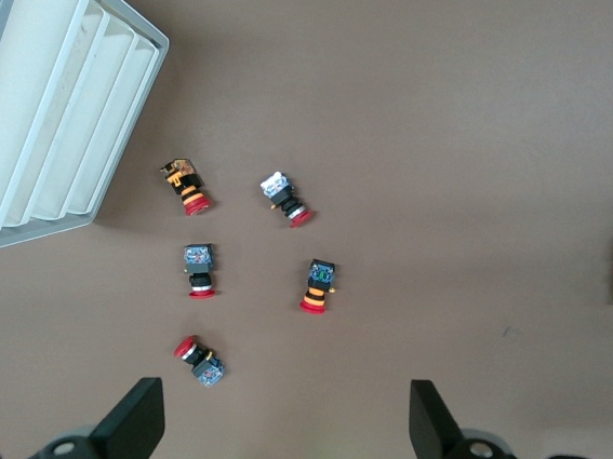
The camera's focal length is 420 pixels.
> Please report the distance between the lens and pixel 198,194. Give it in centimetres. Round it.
about 59 cm
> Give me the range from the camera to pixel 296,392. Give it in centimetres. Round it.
about 66 cm
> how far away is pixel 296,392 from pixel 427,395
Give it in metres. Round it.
about 0.57 m
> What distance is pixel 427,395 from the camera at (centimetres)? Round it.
about 13 cm
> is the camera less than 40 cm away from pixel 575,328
no
